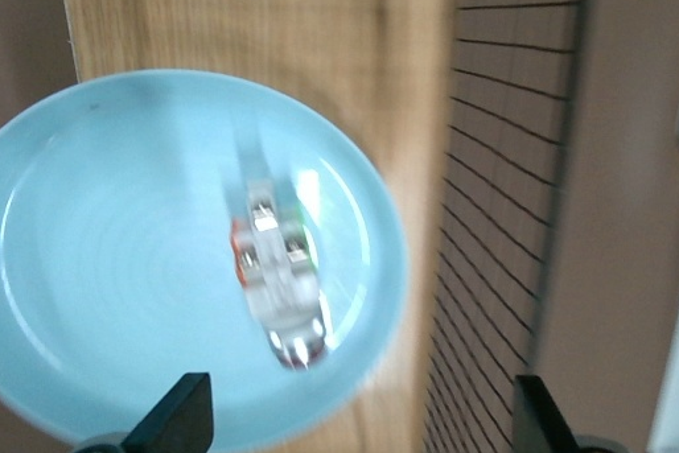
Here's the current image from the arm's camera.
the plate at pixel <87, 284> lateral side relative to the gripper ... left
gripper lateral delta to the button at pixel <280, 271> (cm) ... left: 4
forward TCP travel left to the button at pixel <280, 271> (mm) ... 56
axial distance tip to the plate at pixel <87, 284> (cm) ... 5
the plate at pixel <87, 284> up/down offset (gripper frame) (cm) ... up: 3
